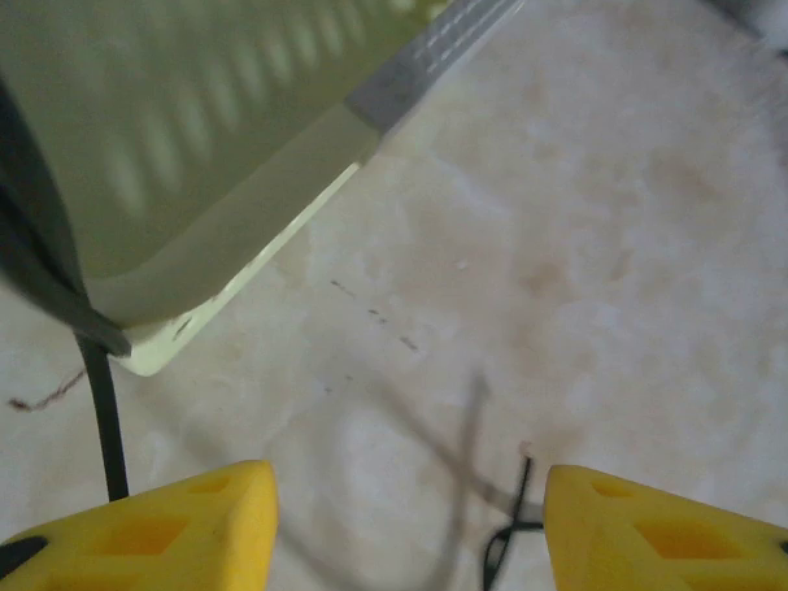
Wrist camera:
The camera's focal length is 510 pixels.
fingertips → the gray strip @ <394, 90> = 80 millimetres
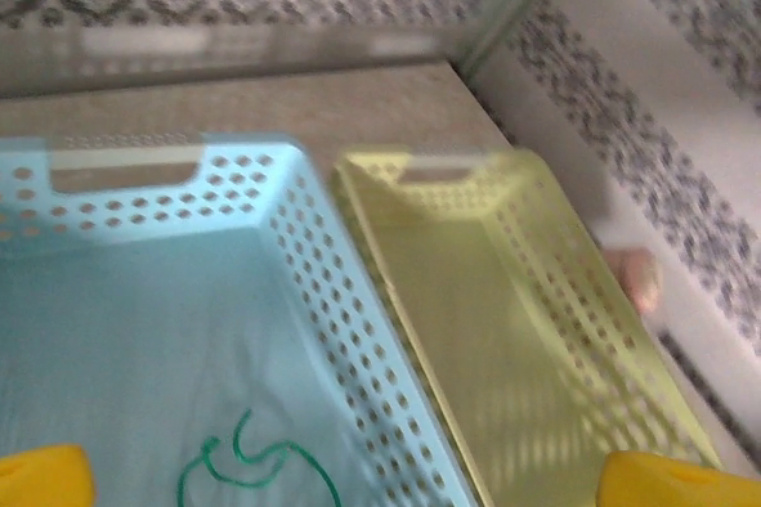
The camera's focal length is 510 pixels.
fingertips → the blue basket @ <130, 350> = 235 millimetres
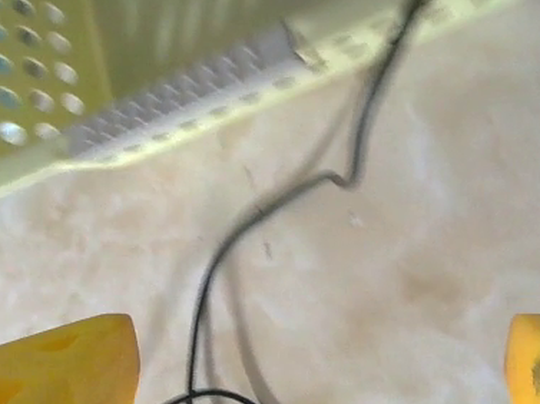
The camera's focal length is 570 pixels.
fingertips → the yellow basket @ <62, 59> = 208 millimetres
